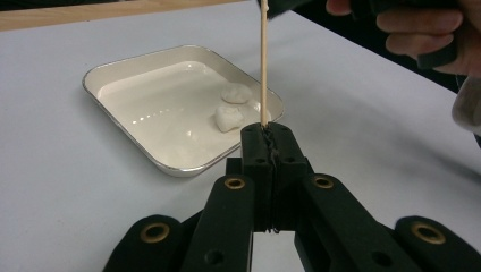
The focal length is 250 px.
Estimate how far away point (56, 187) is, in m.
0.164
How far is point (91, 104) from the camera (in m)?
0.222
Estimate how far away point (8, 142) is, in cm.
17.9
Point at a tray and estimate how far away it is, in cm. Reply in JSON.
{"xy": [154, 90], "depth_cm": 25.3}
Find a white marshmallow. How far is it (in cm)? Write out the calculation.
Location: (229, 117)
Edges: (215, 121), (241, 112)
Span in the image = √((241 - 215)² + (121 - 112)²) = 28 px
True span ≈ 2.6 cm
Distance from the camera = focal length × true span / span in the image = 250 × 2.6 / 28 = 23.2 cm
